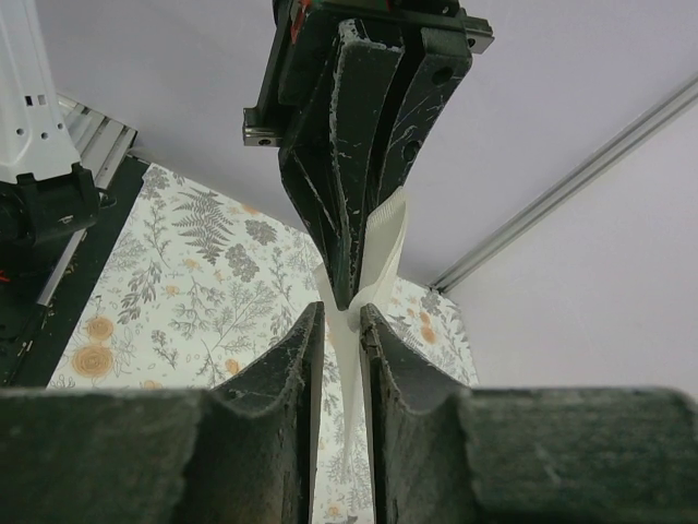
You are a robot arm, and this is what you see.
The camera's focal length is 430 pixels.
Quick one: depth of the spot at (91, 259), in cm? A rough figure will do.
53 cm
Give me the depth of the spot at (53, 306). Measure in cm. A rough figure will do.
47 cm
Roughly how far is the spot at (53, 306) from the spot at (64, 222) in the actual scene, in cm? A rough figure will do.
12 cm
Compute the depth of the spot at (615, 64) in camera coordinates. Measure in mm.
669 mm
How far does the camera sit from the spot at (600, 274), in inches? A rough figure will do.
29 in
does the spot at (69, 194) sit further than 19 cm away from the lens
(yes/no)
yes
